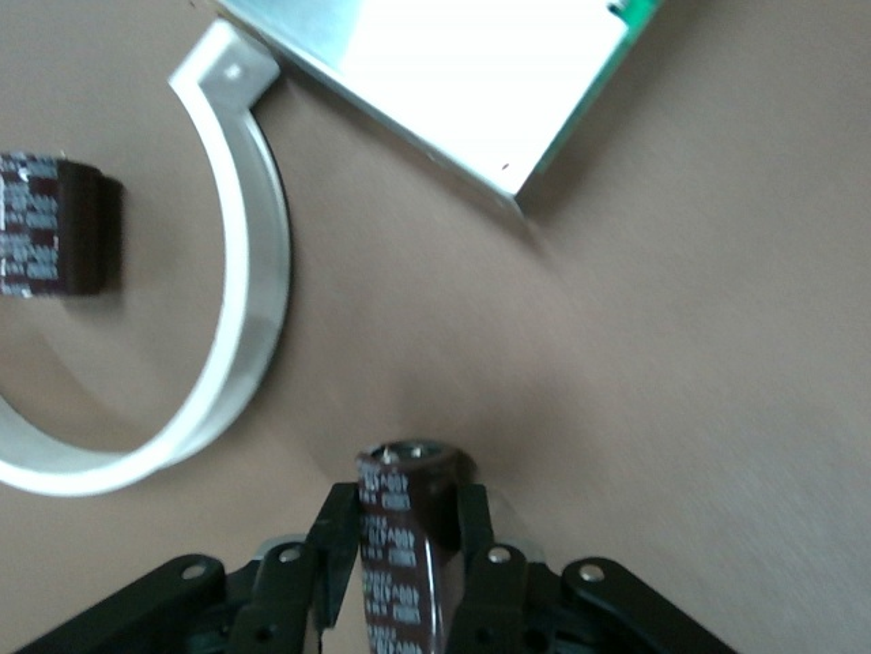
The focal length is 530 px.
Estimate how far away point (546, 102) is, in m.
0.12
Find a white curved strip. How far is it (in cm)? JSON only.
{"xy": [227, 71], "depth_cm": 15.6}
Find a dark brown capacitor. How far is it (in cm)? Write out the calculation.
Pixel: (52, 237)
Edge pixels: (53, 157), (53, 294)
Span in pixels = 294 - 157 = 137 px
Real span ≈ 4.5 cm
Depth = focal length * real span / span in pixels = 530 * 4.5 / 137 = 17.4 cm
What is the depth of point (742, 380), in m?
0.15
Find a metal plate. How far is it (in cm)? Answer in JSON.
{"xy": [485, 81], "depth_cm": 12.1}
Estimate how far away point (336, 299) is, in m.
0.17
